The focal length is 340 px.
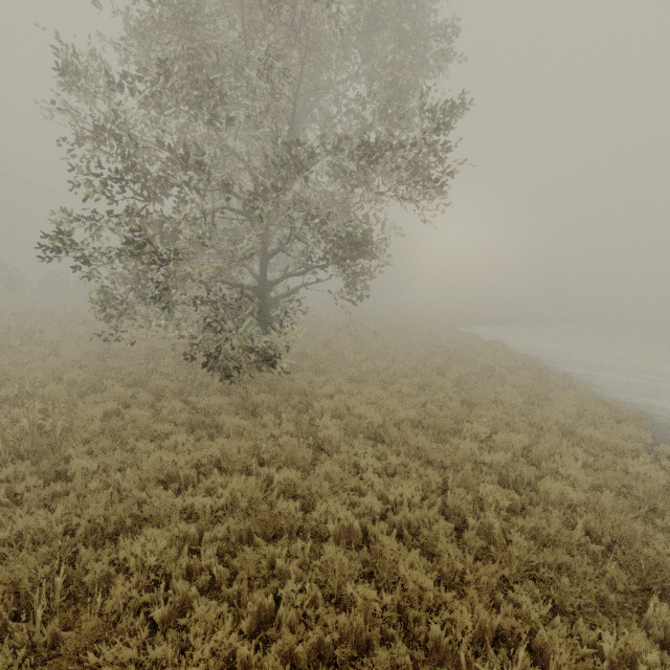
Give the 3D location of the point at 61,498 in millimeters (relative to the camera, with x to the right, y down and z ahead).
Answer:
(-4482, 2682, 5484)

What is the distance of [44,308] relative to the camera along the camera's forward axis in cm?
2514

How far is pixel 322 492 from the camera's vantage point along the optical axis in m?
5.62

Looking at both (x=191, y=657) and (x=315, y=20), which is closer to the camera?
(x=191, y=657)

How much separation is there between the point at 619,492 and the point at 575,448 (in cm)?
135

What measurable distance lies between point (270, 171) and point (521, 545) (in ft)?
29.3

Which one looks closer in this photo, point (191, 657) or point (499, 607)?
point (191, 657)

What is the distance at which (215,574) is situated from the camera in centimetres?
427

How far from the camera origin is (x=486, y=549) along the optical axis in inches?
207

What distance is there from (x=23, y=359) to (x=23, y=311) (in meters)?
12.4

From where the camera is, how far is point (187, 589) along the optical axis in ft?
12.8

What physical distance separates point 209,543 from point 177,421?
408 centimetres

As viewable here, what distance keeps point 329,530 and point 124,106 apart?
1036 cm

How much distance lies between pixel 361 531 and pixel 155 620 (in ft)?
9.63

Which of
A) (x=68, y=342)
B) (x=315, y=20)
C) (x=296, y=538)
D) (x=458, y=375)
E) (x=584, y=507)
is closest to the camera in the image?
(x=296, y=538)

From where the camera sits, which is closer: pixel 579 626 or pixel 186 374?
pixel 579 626

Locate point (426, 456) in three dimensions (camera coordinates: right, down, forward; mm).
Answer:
(2066, 2750, 7555)

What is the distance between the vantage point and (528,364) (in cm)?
1697

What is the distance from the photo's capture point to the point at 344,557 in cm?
424

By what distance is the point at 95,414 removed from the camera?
8000mm

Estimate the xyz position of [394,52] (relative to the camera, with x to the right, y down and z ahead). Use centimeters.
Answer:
(177, -846, 1005)

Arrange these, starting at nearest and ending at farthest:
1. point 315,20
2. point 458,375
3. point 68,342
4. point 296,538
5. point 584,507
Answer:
point 296,538, point 584,507, point 315,20, point 458,375, point 68,342
